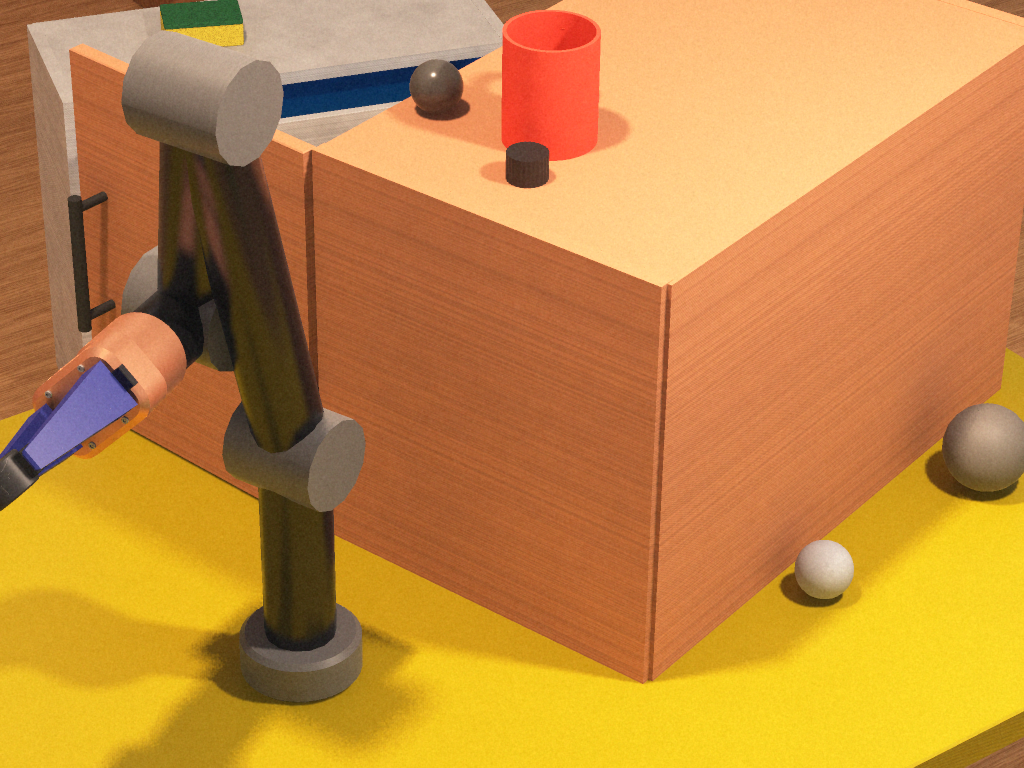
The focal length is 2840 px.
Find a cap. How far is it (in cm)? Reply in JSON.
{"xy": [527, 165], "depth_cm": 198.7}
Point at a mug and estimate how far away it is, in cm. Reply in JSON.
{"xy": [551, 82], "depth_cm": 199.8}
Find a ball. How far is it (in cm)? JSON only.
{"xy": [824, 569], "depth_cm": 212.4}
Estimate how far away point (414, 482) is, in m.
2.127
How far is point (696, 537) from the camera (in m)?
2.043
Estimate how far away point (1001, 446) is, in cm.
223.1
